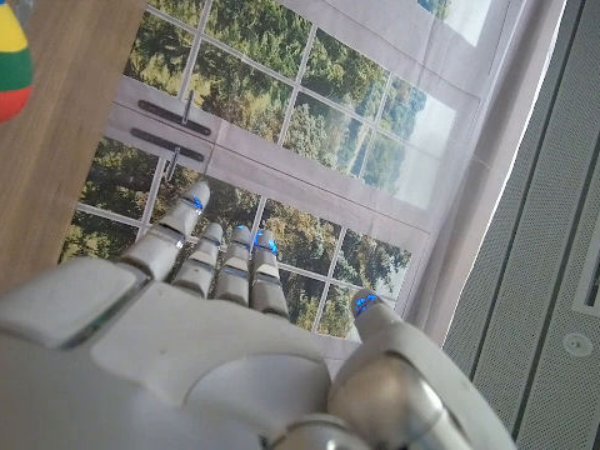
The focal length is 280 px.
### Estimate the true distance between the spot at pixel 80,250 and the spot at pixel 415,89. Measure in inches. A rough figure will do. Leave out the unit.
29

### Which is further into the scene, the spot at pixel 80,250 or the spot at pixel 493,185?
spot at pixel 493,185

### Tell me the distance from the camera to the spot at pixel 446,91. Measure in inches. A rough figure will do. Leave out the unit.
28

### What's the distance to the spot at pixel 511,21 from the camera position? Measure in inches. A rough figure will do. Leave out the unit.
31

